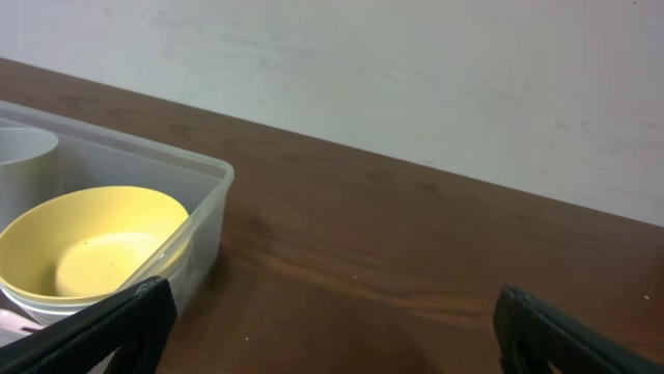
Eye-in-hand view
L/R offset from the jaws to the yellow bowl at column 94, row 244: 18 cm left
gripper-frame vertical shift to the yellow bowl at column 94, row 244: 8 cm down
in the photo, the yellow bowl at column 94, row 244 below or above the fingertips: above
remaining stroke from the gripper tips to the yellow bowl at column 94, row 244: 15 cm
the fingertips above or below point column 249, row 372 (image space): above
